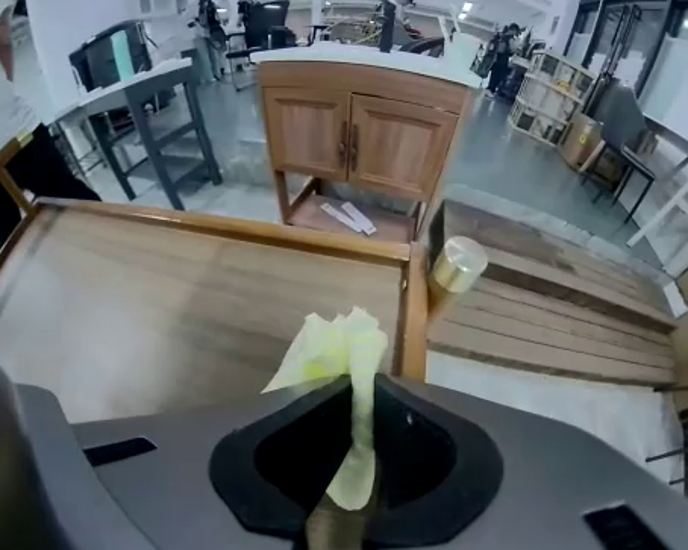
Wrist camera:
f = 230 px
**Give the depth of the round brass knob at pixel (459, 262) relative to the camera. Give it in mm. Tell me briefly.**
Approximately 103 mm.

**Tell me how far into the scene the wooden cabinet at pixel (359, 140) sits, measured from the camera. Give it in mm. Tell me briefly.**
It's 577 mm away.

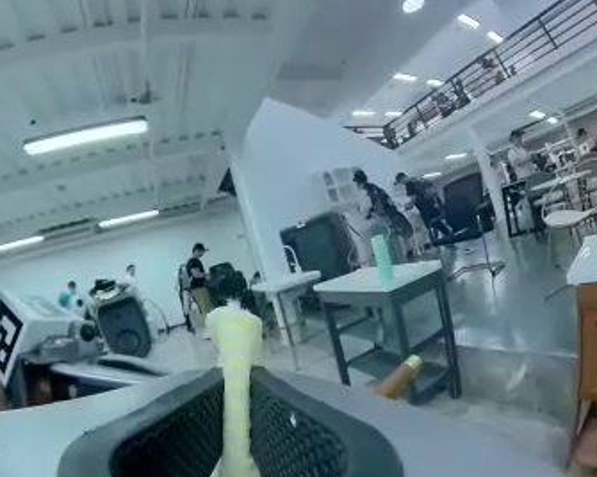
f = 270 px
**Give the depth of the grey table at pixel (394, 294) relative to the camera. Give it in mm. Tell me briefly.**
Approximately 1197 mm.

**Tell me how far into the scene the cloth at pixel (232, 412) sits, measured from the camera. Give it in mm. Tell me briefly.**
It's 92 mm away.

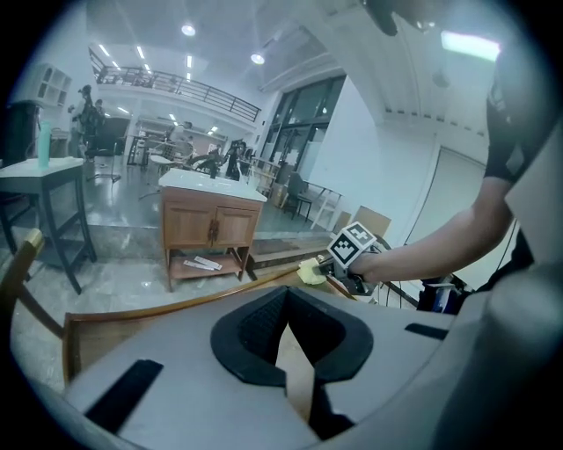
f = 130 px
**Give the depth of the cloth at pixel (309, 270) relative to the camera. Give it in mm. Tell me briefly.**
Approximately 385 mm.

**Tell me how far into the scene the spot at (253, 106) sits, measured from the camera. Give it in mm. Tell me briefly.**
It's 4351 mm away.

